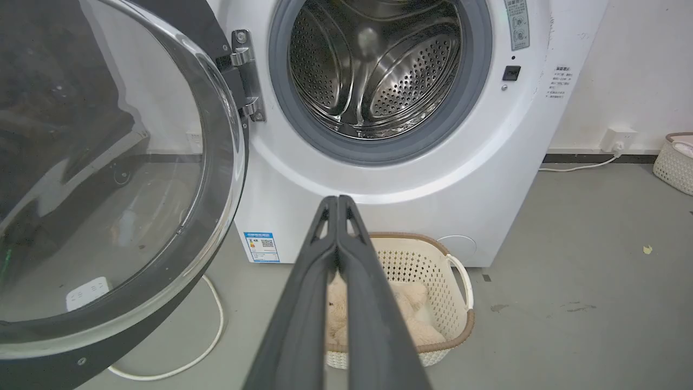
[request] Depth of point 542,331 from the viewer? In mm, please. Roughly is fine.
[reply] 550
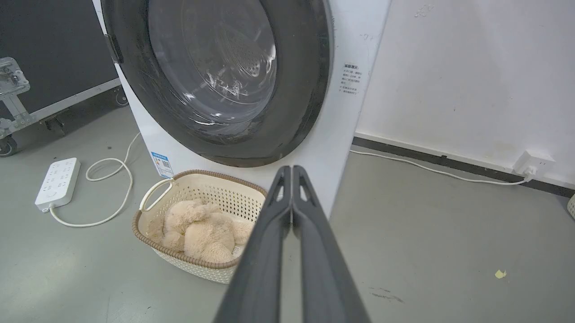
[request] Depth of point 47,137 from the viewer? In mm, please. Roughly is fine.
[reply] 1027
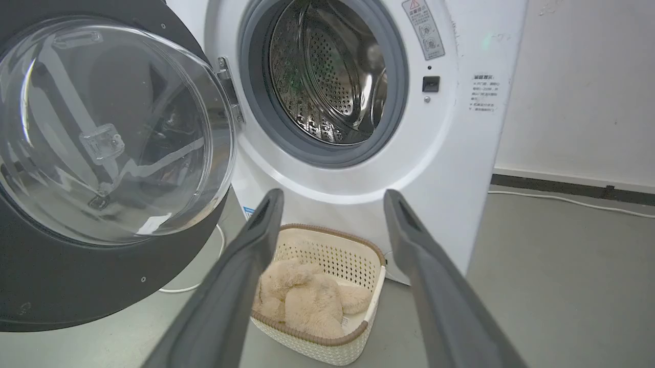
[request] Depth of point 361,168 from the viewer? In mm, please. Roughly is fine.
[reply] 494
